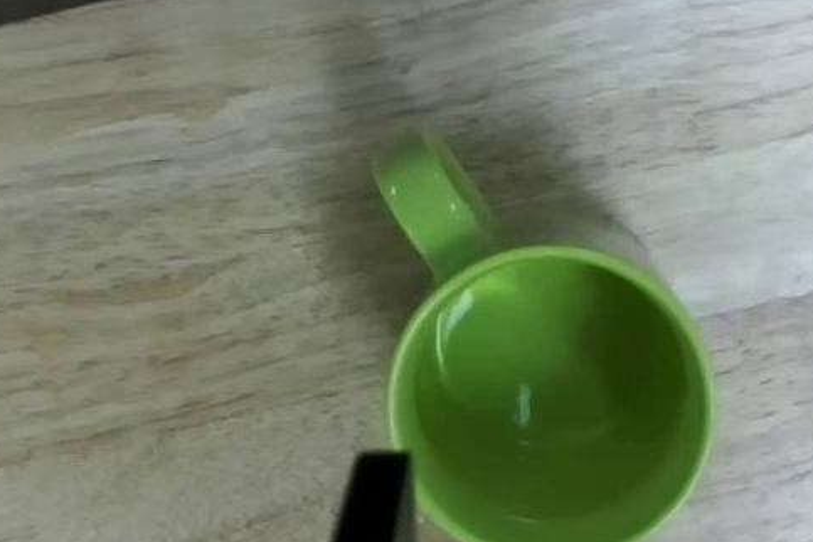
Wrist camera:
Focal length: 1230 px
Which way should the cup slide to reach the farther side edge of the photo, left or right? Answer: left
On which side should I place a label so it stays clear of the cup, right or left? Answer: left
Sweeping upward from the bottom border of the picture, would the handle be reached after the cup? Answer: yes
